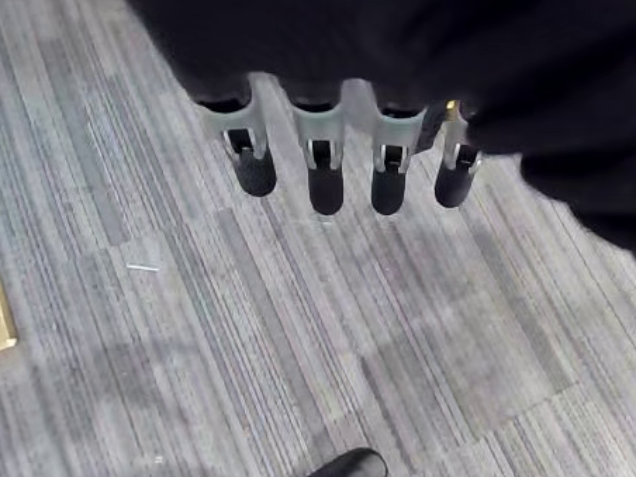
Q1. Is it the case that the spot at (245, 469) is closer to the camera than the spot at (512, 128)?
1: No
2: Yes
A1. 1

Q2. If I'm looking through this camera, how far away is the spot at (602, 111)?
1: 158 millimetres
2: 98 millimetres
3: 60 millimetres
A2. 3

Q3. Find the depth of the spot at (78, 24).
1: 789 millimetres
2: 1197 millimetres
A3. 1

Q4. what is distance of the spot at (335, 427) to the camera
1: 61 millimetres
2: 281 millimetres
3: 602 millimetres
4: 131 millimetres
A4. 3

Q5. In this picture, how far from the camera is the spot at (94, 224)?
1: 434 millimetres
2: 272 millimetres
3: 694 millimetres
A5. 3

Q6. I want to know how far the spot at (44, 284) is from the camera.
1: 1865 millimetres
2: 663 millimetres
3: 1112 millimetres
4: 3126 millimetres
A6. 2

